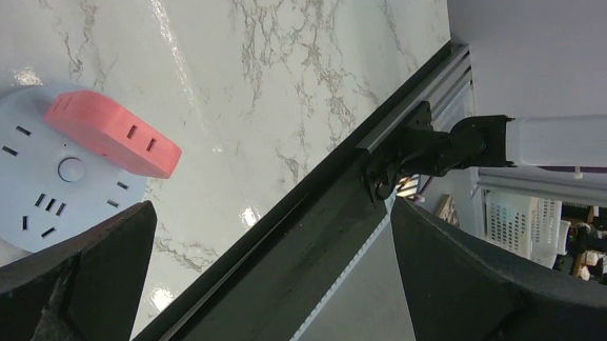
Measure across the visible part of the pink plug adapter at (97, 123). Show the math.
True size: about 6.9 cm
Opposite edges: (56, 100), (174, 166)
Apparent size = sqrt((174 - 56)^2 + (166 - 100)^2) = 135 px
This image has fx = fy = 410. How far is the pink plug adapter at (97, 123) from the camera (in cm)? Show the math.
Depth = focal length * true size / apparent size = 410 * 6.9 / 135 = 21.0 cm
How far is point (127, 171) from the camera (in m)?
0.257
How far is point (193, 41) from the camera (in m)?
0.329
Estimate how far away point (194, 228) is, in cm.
35.0
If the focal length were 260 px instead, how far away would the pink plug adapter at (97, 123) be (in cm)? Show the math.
Depth = focal length * true size / apparent size = 260 * 6.9 / 135 = 13.3 cm
